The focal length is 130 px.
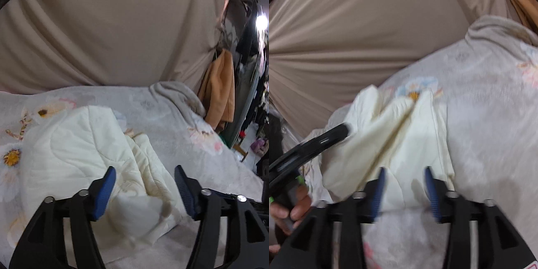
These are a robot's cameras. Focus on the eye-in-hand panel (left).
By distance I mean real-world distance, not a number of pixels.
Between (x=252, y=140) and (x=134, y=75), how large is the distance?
4.259 meters

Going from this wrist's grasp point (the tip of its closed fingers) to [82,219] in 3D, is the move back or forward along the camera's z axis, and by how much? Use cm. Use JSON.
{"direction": "back", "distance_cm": 8.2}

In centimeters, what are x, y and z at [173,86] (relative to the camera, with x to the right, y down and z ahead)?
(20.9, -26.3, 63.9)

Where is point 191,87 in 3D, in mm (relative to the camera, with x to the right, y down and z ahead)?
(357, -300, 707)

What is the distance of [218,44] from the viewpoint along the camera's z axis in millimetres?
604

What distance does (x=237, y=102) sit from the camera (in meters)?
0.654

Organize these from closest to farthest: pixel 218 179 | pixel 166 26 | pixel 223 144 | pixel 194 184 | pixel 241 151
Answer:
pixel 194 184
pixel 218 179
pixel 166 26
pixel 223 144
pixel 241 151

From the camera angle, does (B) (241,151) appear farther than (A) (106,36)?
Yes

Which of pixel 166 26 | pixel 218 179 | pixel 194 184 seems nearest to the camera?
pixel 194 184

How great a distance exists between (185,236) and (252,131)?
15.791 ft

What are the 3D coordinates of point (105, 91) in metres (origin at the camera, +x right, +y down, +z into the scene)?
(-0.137, -0.200, 0.560)

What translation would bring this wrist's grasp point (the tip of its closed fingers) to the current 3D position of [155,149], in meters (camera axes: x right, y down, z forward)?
(0.059, 0.016, 0.280)

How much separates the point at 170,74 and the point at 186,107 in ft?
0.689

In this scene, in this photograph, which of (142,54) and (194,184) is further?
(142,54)

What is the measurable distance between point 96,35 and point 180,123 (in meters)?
0.538

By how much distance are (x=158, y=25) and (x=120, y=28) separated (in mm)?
186

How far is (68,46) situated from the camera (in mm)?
349

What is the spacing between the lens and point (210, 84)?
2.095 feet

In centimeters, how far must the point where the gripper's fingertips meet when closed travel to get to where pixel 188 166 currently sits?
30.9

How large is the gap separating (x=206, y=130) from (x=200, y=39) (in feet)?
1.816

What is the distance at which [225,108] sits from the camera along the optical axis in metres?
0.657

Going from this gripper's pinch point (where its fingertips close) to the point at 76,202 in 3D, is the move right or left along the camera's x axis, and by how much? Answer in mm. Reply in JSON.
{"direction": "left", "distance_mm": 44}

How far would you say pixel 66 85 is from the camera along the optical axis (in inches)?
19.43

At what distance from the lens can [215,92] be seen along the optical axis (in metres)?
0.619

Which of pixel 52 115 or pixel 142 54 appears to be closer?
pixel 52 115

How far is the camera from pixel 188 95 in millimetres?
658

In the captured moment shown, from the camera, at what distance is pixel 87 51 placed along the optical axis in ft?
1.335
